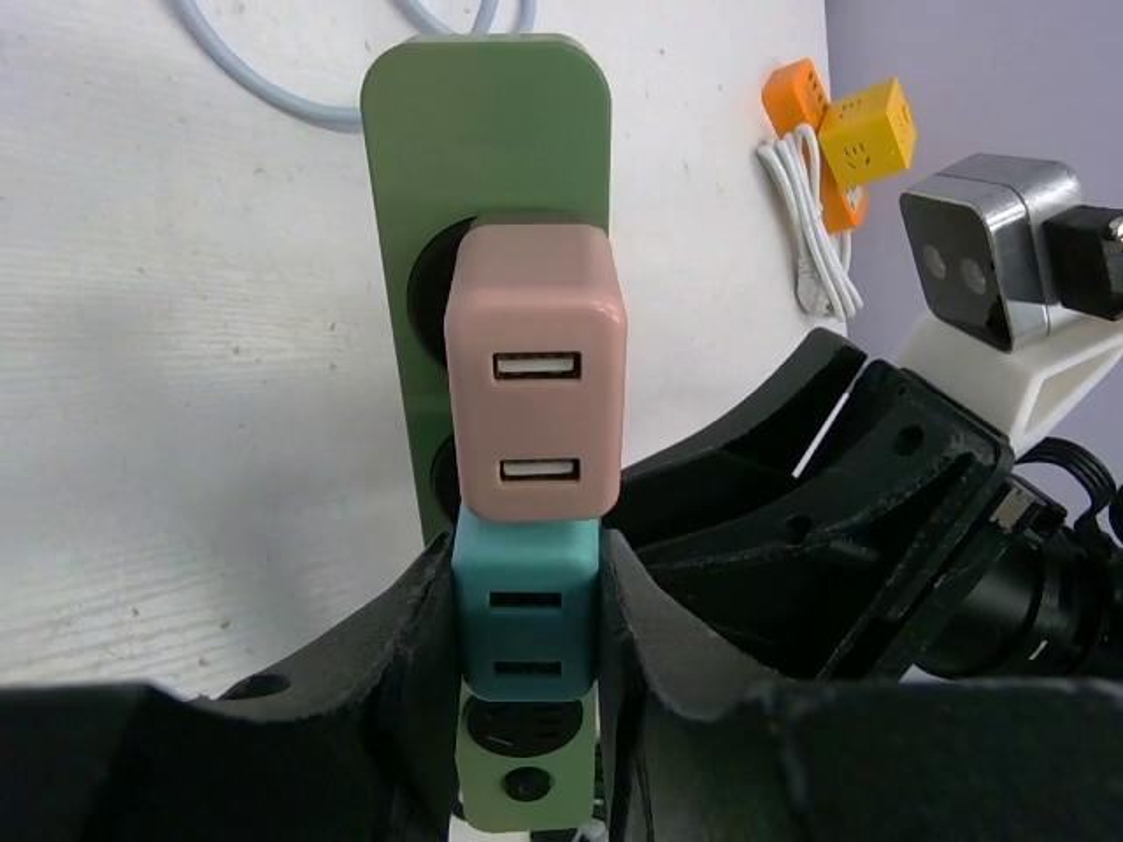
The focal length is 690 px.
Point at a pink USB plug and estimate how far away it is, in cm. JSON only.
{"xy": [536, 320], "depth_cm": 9.5}
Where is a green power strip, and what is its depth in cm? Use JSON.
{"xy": [488, 123], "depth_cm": 11.8}
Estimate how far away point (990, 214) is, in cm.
15.5
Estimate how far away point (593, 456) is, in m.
0.105
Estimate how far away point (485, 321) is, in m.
0.095
